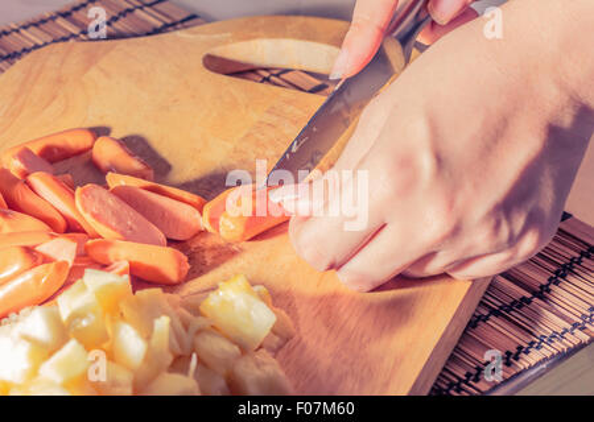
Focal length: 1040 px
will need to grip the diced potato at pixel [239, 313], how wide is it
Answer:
2.1 cm
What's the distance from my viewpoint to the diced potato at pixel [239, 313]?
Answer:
42.9 cm
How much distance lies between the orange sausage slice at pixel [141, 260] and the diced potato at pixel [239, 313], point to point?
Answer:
6.1 cm
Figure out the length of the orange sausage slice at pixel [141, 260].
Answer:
4.6 cm
